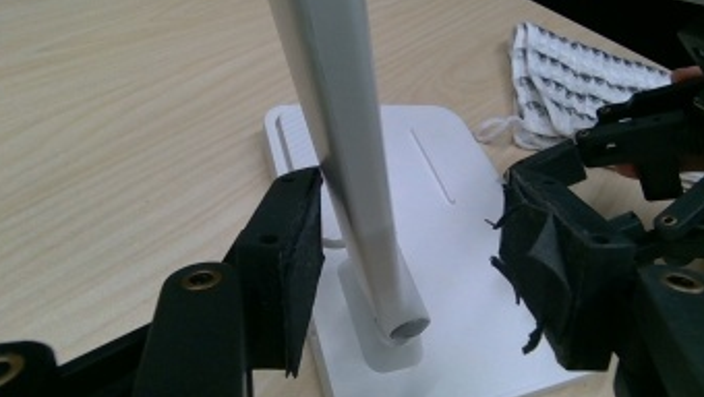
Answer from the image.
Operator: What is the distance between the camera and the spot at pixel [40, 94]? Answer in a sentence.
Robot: The spot at pixel [40, 94] is at a depth of 24.4 cm.
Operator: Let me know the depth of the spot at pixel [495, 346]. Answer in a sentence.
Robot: The estimated depth of the spot at pixel [495, 346] from the camera is 18.3 cm.
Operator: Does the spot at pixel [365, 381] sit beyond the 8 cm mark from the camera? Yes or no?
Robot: Yes.
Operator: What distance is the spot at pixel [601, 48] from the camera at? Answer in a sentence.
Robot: Seen from the camera, the spot at pixel [601, 48] lies at a depth of 42.0 cm.
